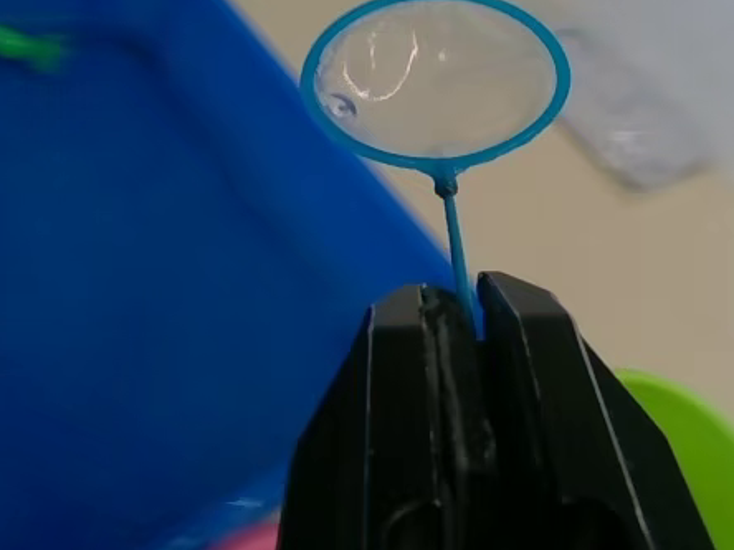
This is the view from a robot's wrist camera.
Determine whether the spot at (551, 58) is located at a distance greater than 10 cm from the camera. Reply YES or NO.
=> YES.
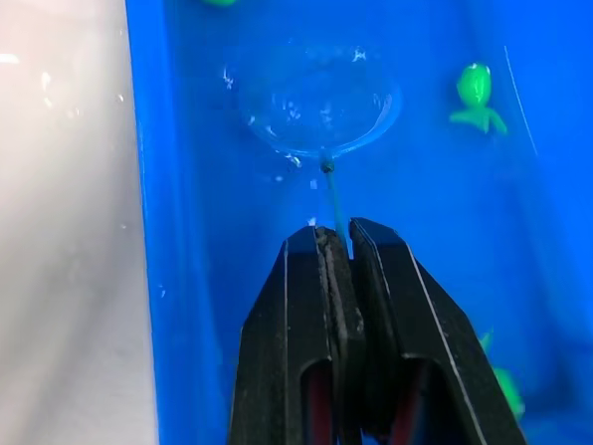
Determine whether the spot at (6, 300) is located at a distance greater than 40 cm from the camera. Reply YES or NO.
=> NO.
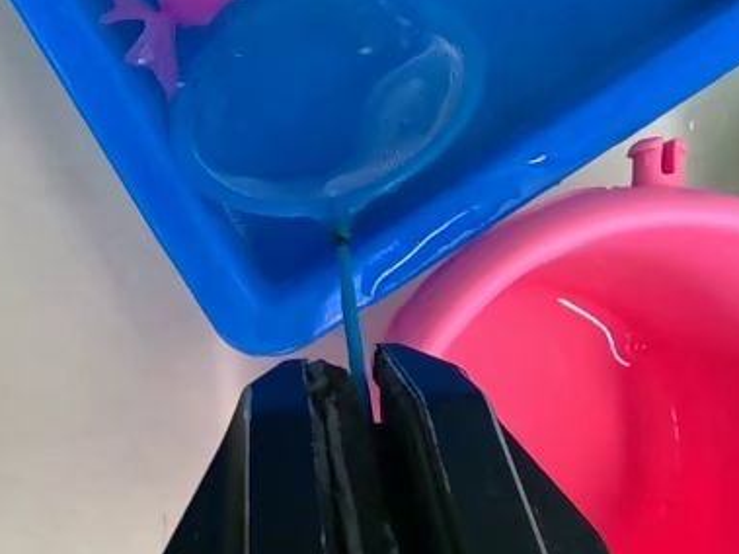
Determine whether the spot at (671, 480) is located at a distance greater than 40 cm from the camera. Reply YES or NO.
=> NO.
